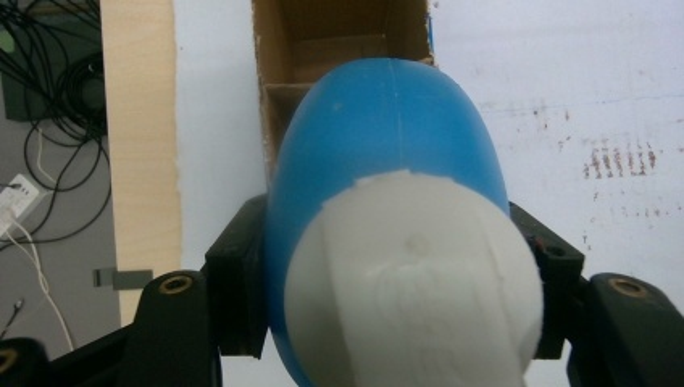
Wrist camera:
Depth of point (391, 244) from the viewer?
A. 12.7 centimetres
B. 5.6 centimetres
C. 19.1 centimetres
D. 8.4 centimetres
B.
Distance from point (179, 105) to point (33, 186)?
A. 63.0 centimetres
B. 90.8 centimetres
B.
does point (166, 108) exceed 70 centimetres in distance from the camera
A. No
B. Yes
A.
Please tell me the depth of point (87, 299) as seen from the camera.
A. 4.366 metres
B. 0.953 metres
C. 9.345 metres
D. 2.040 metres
B.
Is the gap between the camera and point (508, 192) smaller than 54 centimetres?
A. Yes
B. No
A.
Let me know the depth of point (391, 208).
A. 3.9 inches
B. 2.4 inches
B.
